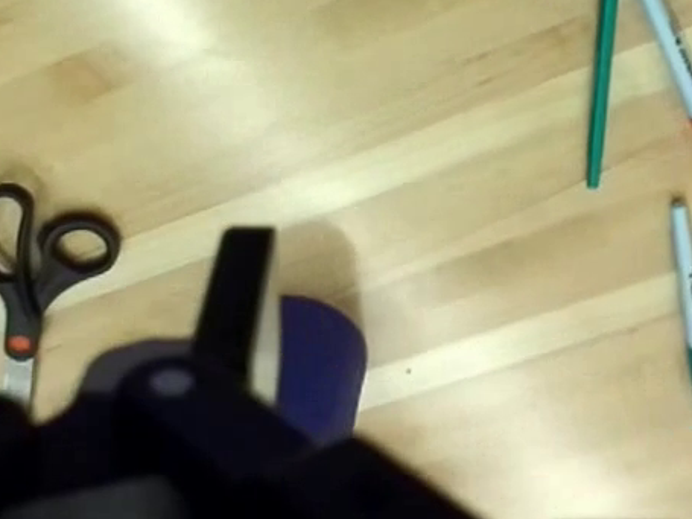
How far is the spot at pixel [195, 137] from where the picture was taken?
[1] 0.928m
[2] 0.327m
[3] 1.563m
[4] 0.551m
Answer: [4]
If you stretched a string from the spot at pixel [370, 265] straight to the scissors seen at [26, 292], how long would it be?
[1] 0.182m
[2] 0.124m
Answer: [1]
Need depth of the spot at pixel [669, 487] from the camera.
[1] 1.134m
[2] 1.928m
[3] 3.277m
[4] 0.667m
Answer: [4]
